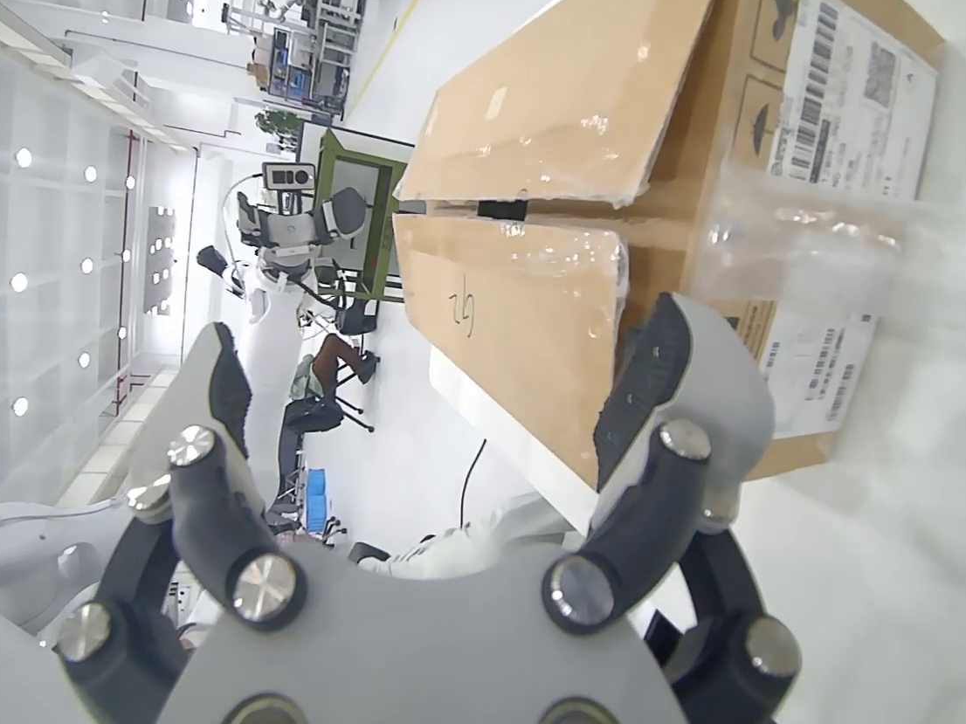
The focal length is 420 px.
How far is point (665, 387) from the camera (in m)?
0.080
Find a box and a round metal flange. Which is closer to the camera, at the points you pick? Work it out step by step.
Box: pixel (682, 125), depth: about 15.0 cm
Round metal flange: pixel (193, 444), depth: about 7.7 cm
Comparison: 7.7 < 15.0
Closer to the camera: round metal flange
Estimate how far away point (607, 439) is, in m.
0.091
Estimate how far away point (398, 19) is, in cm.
398.7
